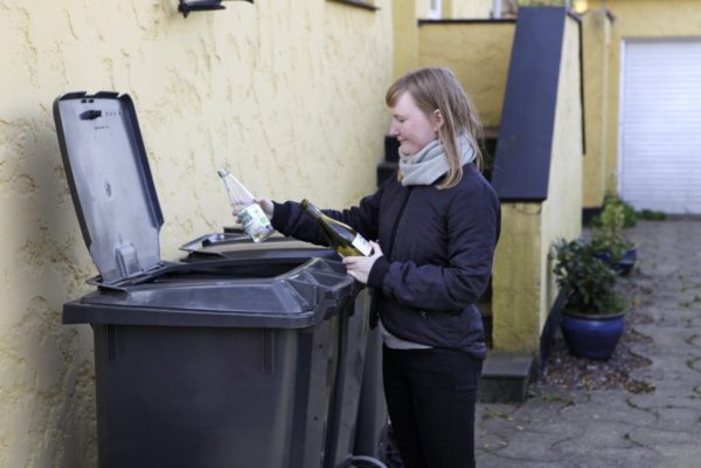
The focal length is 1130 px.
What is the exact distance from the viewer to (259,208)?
11.6 ft

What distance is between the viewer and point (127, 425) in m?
3.07

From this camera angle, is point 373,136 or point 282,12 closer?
point 282,12

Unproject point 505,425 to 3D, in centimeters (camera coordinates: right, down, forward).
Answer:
(81, 100, 592)

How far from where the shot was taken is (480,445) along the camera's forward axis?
18.4 feet

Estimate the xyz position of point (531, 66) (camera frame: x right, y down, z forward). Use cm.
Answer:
(117, -109, 730)

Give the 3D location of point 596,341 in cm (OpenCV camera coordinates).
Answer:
(154, 67, 707)

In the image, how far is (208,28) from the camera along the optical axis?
4.75m

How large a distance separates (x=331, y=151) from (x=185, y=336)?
3.78 m

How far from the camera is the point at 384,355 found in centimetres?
360

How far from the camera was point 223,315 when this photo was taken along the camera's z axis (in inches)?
115

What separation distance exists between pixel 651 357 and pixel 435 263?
432cm

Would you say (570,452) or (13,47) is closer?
(13,47)

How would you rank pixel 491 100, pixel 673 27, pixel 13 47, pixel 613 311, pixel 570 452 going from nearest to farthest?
pixel 13 47, pixel 570 452, pixel 613 311, pixel 491 100, pixel 673 27

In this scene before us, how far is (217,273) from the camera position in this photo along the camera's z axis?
12.1 feet

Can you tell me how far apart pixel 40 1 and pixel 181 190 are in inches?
47.3

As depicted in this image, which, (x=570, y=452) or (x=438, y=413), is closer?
(x=438, y=413)

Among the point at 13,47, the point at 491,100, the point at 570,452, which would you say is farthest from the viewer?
the point at 491,100

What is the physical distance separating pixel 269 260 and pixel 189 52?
124cm

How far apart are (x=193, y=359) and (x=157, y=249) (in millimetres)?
754

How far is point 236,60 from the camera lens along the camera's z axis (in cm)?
510

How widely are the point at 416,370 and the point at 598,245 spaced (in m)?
4.35

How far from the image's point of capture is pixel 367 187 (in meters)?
7.66
